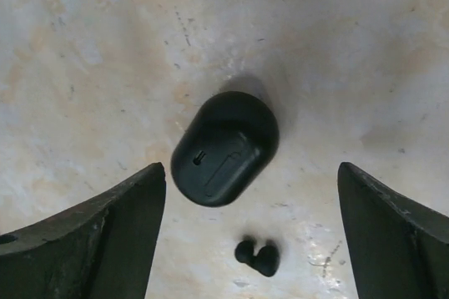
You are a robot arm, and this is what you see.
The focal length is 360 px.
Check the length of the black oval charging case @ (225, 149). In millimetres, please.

57 millimetres

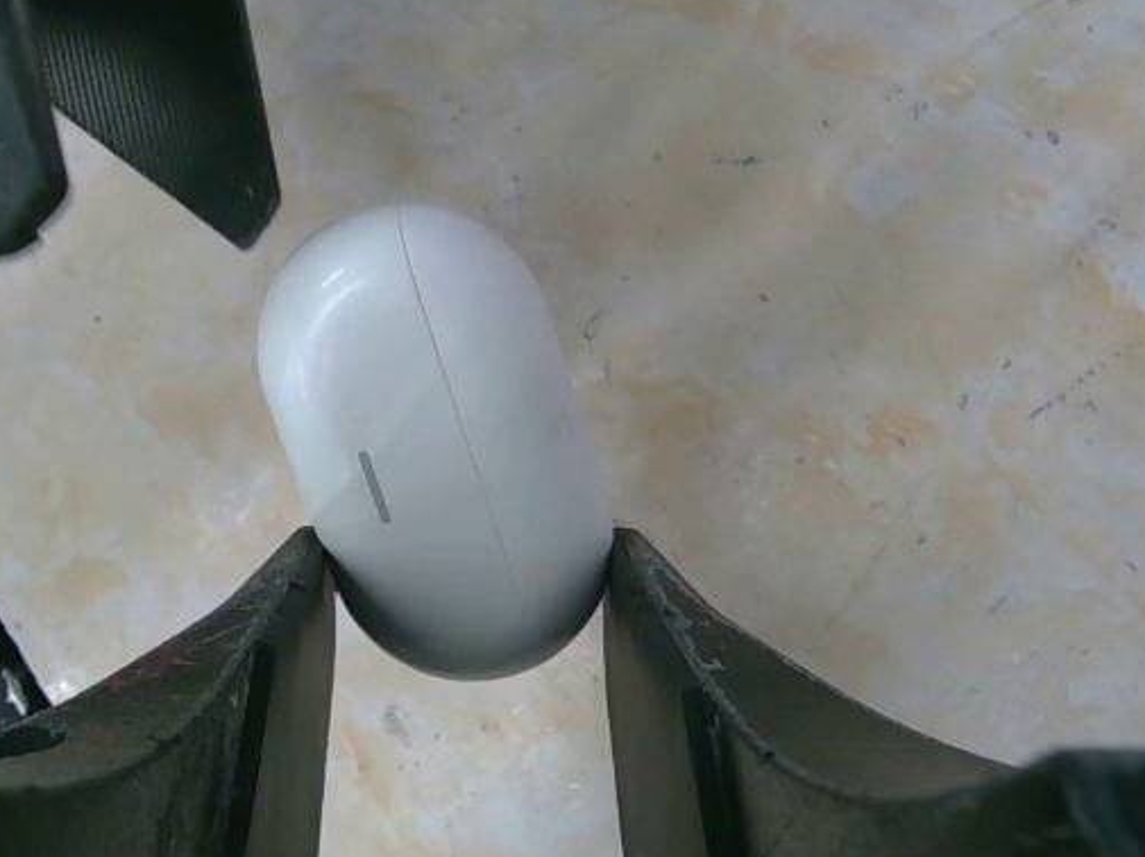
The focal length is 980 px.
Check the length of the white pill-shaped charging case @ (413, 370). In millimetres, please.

63 millimetres

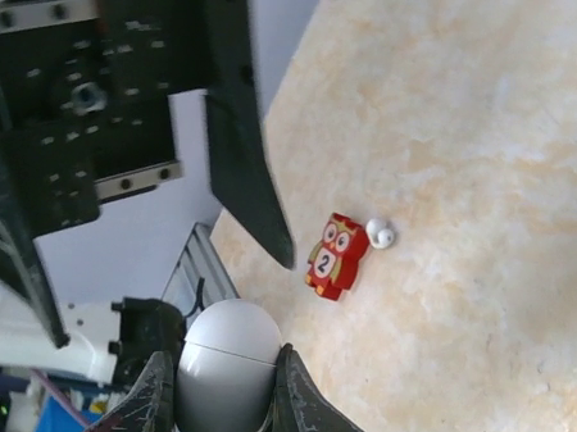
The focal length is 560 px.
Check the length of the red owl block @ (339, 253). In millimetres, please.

71 millimetres

